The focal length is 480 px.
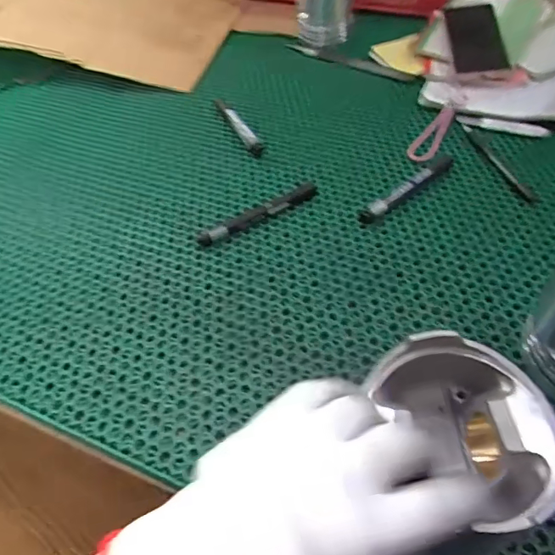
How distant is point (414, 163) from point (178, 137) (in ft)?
0.99

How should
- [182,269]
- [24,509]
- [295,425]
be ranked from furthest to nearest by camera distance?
[24,509] → [182,269] → [295,425]

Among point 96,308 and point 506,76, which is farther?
point 506,76

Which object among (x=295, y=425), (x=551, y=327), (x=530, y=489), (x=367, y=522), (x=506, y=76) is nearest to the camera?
(x=367, y=522)

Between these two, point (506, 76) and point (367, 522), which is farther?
point (506, 76)

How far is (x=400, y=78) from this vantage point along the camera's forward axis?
2.207ft

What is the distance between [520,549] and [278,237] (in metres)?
0.33

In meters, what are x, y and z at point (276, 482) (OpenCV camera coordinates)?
(-0.001, 0.084, 0.196)

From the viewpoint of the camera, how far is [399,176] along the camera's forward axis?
54.2 cm

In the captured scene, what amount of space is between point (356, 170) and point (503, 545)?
398mm

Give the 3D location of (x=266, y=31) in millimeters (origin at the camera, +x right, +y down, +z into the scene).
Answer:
(-18, -406, 788)

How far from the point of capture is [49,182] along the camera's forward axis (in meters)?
0.58

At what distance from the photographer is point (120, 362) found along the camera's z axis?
1.359ft

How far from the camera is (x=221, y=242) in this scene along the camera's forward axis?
19.56 inches

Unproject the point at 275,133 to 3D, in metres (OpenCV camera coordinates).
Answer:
(-0.003, -0.185, 0.611)

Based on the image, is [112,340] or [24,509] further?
[24,509]

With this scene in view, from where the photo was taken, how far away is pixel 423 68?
67.0 centimetres

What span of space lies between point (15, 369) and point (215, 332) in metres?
0.17

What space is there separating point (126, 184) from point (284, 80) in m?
0.29

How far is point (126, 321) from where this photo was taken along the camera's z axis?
0.44 metres

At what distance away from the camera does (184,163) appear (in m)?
0.59

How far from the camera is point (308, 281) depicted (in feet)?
1.50

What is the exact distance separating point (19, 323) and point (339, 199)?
346mm
